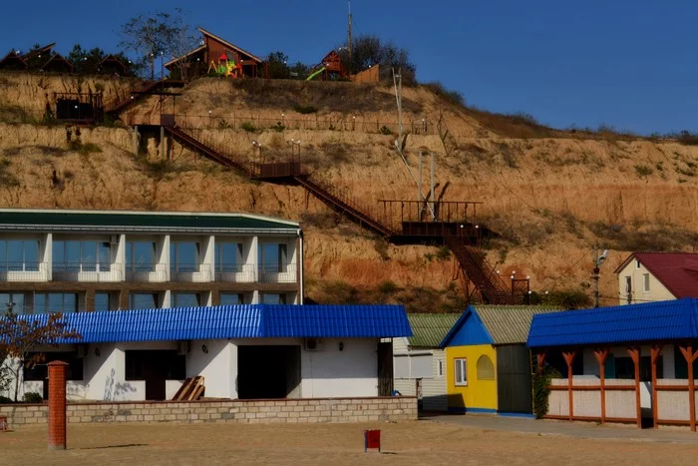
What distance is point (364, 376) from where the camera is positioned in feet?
146

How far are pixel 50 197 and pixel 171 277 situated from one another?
21.6 metres

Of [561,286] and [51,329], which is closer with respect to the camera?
[51,329]

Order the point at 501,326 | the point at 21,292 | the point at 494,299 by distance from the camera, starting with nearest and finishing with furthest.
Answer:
the point at 501,326 < the point at 21,292 < the point at 494,299

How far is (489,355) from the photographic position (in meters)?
46.0

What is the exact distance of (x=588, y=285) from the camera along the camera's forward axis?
259 feet

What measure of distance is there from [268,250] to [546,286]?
23539 millimetres

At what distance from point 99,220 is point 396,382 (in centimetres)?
1687

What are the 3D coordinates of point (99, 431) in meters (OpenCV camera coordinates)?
(-7.42, 5.90, 37.81)

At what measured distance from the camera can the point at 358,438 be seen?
35.7 metres

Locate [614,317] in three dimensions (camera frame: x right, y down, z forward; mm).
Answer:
(8032, 2562, 38469)

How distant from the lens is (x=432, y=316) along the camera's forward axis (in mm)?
54969

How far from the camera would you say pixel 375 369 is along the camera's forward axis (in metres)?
44.8

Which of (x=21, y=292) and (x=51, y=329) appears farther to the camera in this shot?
(x=21, y=292)

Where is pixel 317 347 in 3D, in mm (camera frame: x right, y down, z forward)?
(-1083, 3953, 43875)

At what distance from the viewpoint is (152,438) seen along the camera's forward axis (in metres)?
35.4

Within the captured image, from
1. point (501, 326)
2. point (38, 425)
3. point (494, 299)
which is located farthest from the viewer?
point (494, 299)

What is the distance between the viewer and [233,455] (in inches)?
1159

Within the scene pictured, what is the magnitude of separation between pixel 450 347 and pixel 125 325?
12712 mm

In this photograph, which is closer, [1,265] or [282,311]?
[282,311]

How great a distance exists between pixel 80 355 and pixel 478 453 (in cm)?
2060

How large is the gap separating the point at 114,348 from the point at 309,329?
7234mm

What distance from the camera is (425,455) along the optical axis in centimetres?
2969
